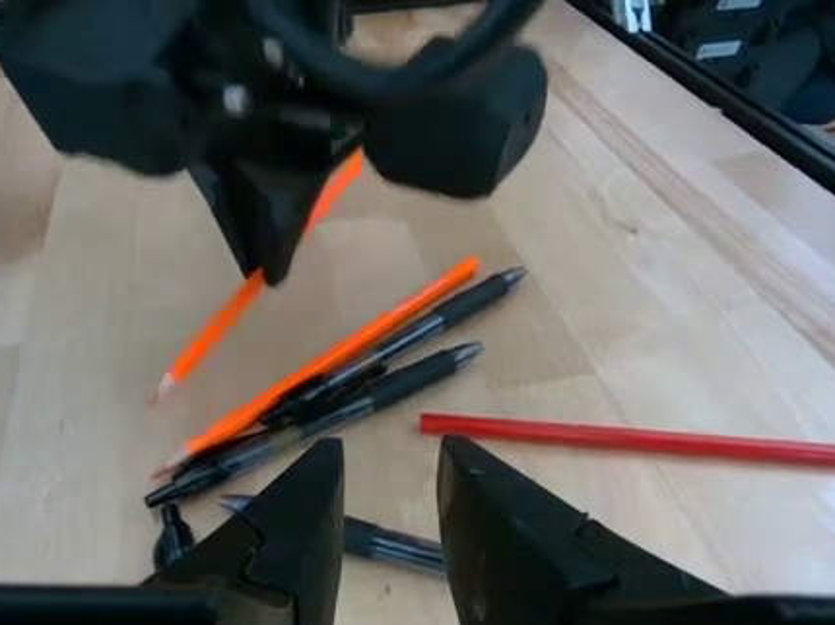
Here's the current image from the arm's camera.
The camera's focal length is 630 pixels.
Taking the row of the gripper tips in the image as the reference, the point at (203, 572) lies below it.
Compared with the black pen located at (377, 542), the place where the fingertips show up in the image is higher.
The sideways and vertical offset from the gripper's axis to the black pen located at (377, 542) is 0.3cm right and 6.9cm down.
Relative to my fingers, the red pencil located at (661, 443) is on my right.
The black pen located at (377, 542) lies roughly 10.0cm from the fingertips.
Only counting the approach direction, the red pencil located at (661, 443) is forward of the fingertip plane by 10.5cm.
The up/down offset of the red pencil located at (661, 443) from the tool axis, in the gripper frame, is 5.2cm down.
